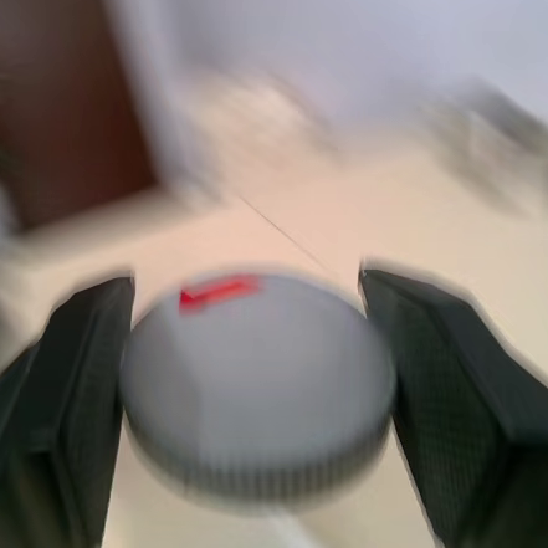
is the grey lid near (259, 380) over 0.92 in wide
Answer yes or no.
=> Yes.
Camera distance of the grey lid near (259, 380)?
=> 3.1 in.
